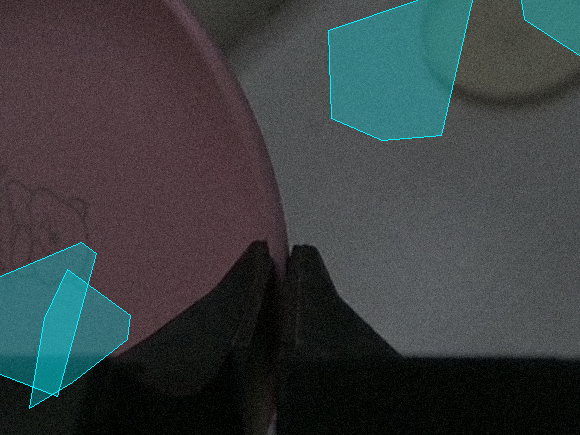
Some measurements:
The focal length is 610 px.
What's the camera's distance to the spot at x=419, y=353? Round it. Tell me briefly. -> The spot at x=419, y=353 sits about 23 inches away.
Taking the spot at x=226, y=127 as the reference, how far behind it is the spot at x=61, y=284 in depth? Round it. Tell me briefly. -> 2 inches more distance.
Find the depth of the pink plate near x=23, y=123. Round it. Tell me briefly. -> Roughly 7 inches.
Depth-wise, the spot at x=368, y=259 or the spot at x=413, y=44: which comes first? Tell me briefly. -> I'd say the spot at x=368, y=259.
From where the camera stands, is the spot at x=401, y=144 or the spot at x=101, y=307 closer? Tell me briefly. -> Should be the spot at x=101, y=307.
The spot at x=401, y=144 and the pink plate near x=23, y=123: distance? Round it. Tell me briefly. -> They're about 21 inches apart.
